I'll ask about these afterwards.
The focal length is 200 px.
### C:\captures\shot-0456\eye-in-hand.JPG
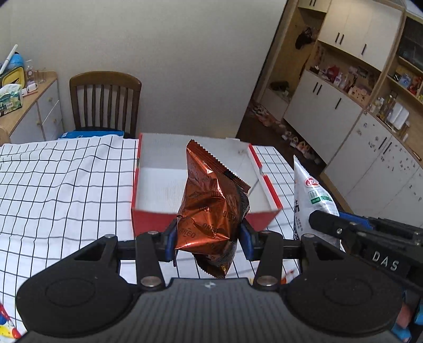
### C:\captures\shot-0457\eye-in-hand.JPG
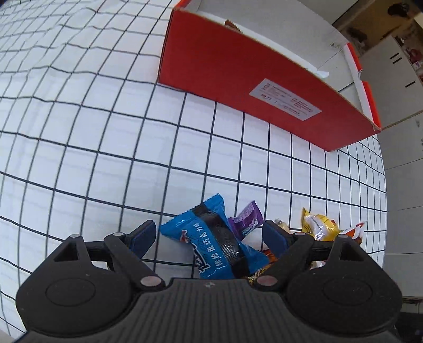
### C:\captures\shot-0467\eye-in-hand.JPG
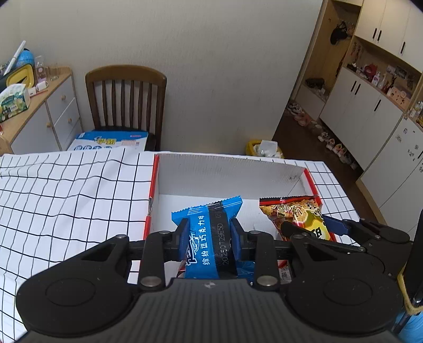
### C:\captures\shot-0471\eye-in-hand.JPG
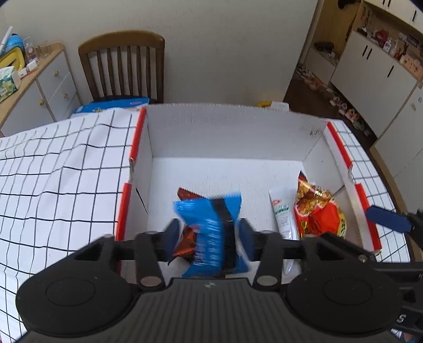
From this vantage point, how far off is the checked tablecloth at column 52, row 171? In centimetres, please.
27.3

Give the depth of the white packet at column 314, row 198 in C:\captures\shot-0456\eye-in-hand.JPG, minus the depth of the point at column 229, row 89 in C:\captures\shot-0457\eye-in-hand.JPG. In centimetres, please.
-3.0

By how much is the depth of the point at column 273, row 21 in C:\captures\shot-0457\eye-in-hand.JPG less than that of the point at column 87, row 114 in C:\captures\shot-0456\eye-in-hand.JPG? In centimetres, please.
73.3

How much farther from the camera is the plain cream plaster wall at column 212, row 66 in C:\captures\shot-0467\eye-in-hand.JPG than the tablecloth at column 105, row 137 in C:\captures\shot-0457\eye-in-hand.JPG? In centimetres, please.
72.2

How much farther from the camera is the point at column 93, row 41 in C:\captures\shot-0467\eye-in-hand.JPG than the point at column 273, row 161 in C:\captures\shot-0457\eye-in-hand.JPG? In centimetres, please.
41.3

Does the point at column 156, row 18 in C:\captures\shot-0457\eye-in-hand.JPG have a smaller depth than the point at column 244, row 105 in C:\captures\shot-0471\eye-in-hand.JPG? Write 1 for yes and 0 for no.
1

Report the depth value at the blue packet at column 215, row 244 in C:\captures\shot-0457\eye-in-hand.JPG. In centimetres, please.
14.6

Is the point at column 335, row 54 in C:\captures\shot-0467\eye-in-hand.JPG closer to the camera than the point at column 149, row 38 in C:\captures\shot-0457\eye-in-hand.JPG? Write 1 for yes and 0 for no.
0

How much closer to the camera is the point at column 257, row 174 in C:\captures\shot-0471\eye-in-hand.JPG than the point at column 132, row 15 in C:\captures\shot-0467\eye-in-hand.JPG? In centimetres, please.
29.9

